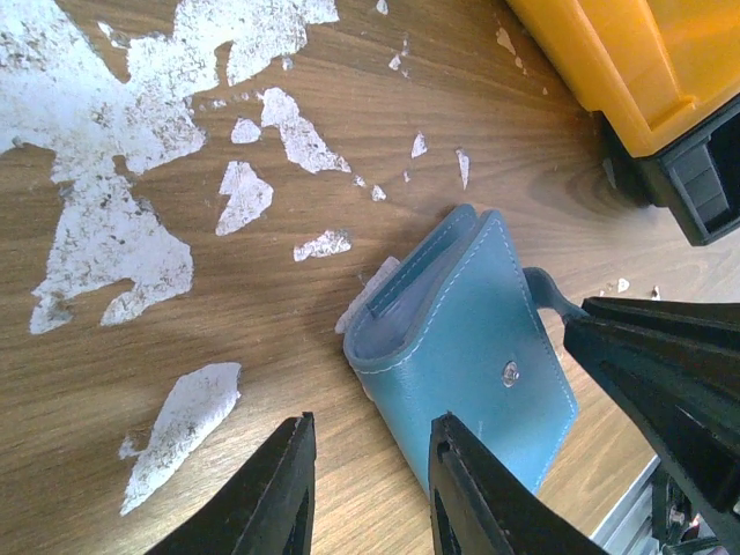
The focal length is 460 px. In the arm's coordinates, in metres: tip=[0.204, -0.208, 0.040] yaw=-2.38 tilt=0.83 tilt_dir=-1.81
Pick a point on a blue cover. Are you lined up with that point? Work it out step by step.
Blue cover: at (433, 341)
Where the gripper would land, going straight down: (287, 409)
Gap right in the picture ≈ 0.030 m
Gap up in the picture ≈ 0.017 m
Picture right, in the arm's axes = (cos(yaw), sin(yaw)) = (cos(-2.38), sin(-2.38)) = (-0.724, -0.690)
Picture up, in the arm's axes = (-sin(yaw), cos(yaw)) = (0.690, -0.724)
Move = gap right × picture right + gap up × picture up = 0.030 × (-0.724, -0.690) + 0.017 × (0.690, -0.724) = (-0.010, -0.033) m
Goal = tip + move = (0.204, -0.208) + (-0.010, -0.033) = (0.194, -0.241) m
Distance to move = √((-0.010)² + (-0.033)²) = 0.034 m
Lined up (within 0.02 m)? 0.034 ≥ 0.02, so no
